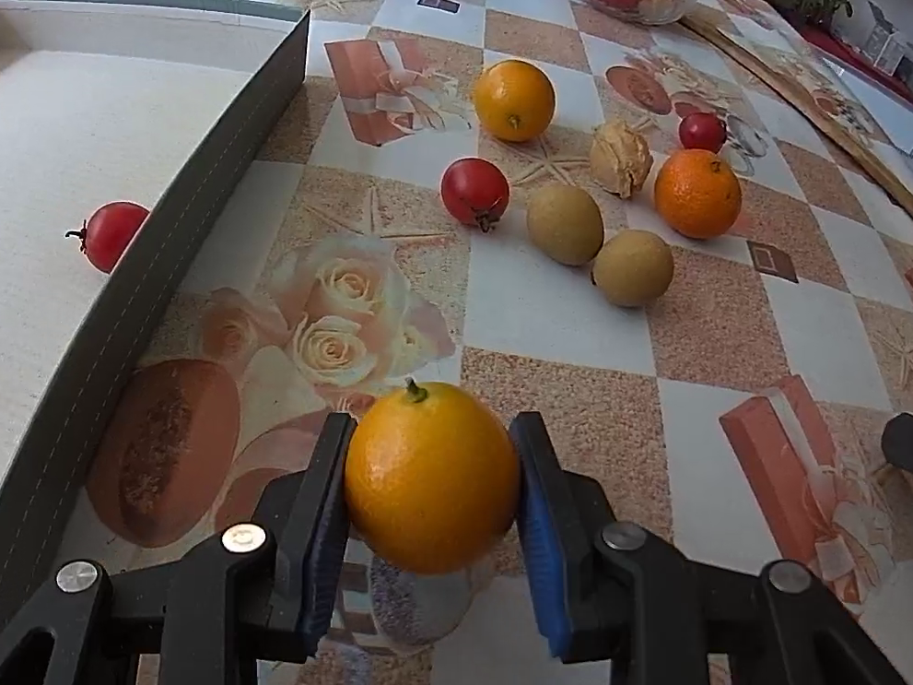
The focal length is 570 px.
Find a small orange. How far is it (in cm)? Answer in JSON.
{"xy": [514, 98], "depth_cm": 21.6}
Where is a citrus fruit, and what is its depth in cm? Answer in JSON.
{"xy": [698, 194], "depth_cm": 20.1}
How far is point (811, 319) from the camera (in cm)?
20.2
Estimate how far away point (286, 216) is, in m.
0.185
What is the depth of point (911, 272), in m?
0.248
